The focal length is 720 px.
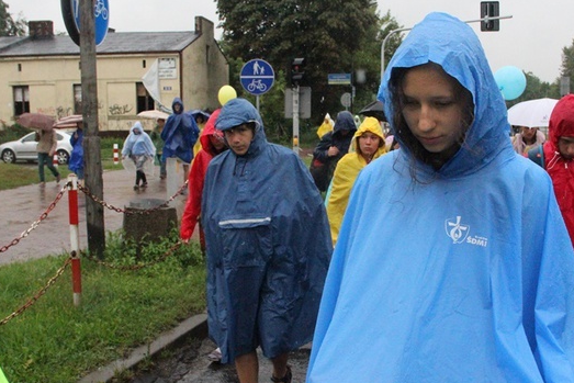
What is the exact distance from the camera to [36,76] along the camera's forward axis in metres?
43.3

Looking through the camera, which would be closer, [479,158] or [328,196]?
[479,158]

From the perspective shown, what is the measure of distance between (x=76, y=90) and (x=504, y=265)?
144ft

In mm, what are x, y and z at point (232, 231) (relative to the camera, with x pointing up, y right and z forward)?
(-228, -316, 4171)

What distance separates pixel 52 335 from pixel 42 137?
47.3 ft

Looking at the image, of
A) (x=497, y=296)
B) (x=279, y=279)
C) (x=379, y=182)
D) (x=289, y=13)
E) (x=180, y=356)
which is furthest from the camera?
(x=289, y=13)

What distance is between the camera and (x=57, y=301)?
5804 millimetres

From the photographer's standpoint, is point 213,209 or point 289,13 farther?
point 289,13

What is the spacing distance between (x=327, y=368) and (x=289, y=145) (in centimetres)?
3945

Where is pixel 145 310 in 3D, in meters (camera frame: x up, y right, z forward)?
(-0.97, -1.15, 5.95)

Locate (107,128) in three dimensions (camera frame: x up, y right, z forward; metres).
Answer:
(3.64, -10.43, 42.26)

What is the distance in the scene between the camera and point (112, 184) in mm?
19830

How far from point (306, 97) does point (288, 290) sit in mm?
12252

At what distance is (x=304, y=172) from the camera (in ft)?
14.6

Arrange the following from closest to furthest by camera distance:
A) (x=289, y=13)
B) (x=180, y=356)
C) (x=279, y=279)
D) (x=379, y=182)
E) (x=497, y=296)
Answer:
(x=497, y=296)
(x=379, y=182)
(x=279, y=279)
(x=180, y=356)
(x=289, y=13)

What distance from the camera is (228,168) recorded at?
4.37 meters

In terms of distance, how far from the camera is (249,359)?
4350 millimetres

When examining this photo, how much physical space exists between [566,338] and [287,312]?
8.57 feet

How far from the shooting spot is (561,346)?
1737 millimetres

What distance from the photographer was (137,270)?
7.16 meters

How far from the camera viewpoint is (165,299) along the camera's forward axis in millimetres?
6359

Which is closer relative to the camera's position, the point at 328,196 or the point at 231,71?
the point at 328,196

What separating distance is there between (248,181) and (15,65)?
43185 millimetres
